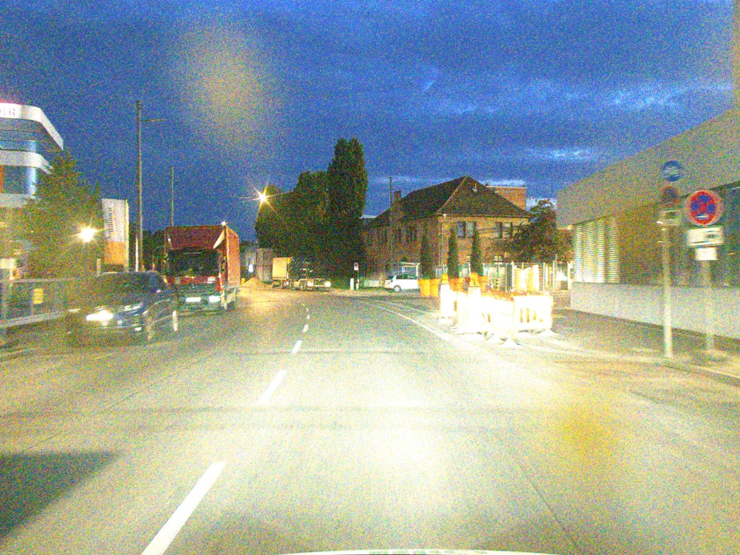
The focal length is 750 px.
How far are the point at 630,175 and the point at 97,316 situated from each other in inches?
658

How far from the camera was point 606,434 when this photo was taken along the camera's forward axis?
24.4 feet

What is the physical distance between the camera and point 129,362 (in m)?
14.3

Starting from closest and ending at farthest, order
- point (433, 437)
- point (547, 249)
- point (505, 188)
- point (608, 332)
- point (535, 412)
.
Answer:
point (433, 437) → point (535, 412) → point (608, 332) → point (547, 249) → point (505, 188)

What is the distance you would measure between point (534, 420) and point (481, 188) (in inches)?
2660

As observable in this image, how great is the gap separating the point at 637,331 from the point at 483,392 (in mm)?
11366

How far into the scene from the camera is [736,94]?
55.3 feet

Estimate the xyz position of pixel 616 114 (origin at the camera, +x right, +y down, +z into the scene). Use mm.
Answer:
(4621, -2909, 13864)

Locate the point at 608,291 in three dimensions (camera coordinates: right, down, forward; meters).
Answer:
(8.54, 0.49, 26.55)

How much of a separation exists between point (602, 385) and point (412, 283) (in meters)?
54.5

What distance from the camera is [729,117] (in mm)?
17269

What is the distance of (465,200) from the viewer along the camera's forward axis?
237 ft

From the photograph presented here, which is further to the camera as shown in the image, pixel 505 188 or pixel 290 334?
pixel 505 188

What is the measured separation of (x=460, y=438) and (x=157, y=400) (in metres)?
4.18

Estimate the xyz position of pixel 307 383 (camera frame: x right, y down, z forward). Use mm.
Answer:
(-909, 1472, 10969)

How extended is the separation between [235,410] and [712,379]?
7.66 m

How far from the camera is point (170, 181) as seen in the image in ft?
222

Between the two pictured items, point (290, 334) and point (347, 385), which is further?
point (290, 334)

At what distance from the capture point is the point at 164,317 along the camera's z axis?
1986 centimetres

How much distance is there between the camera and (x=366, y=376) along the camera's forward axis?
37.4 feet

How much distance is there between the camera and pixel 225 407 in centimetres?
892

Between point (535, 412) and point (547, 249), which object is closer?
point (535, 412)

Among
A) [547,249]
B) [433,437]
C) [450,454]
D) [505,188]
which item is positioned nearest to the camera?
[450,454]
